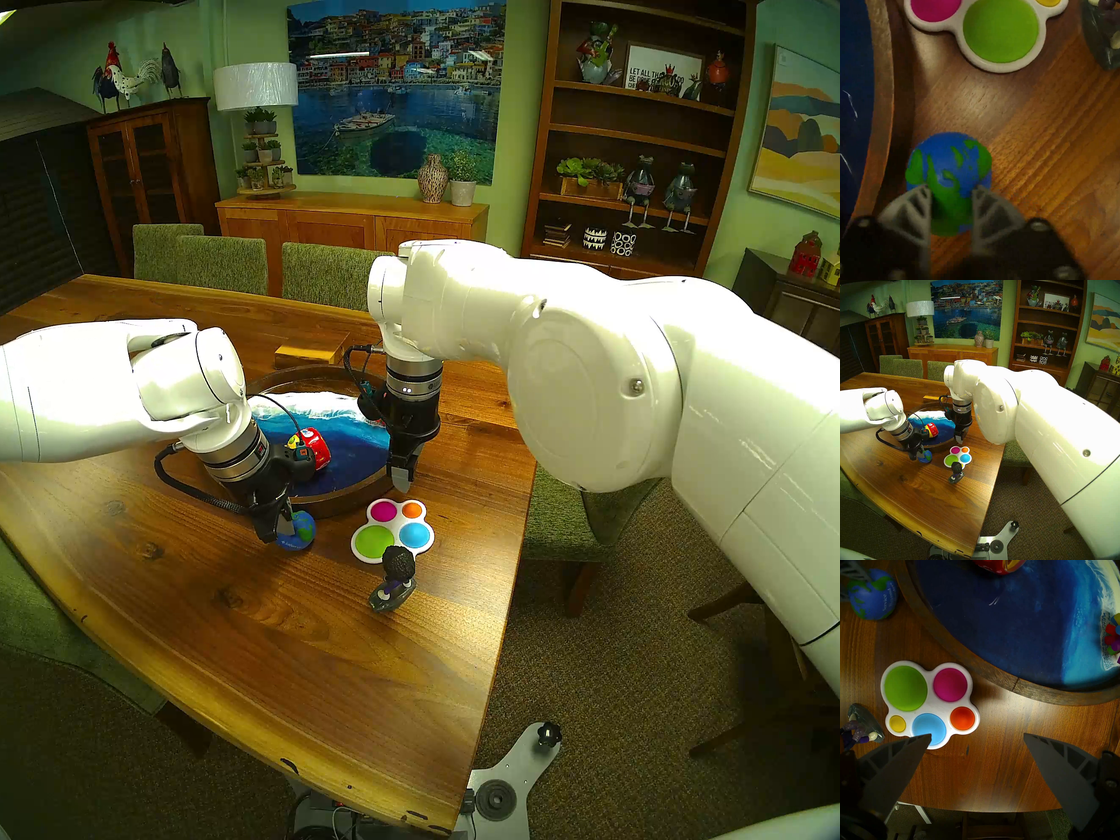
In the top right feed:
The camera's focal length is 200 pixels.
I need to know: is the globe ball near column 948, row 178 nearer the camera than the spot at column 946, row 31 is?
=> Yep
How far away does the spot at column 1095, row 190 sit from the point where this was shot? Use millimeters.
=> 165 millimeters
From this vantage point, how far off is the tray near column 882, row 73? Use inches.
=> 4.3 inches
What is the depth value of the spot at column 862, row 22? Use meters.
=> 0.140 meters
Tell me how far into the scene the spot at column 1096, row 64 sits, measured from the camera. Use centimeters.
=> 16.1 centimeters
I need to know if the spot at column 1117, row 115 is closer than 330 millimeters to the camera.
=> Yep
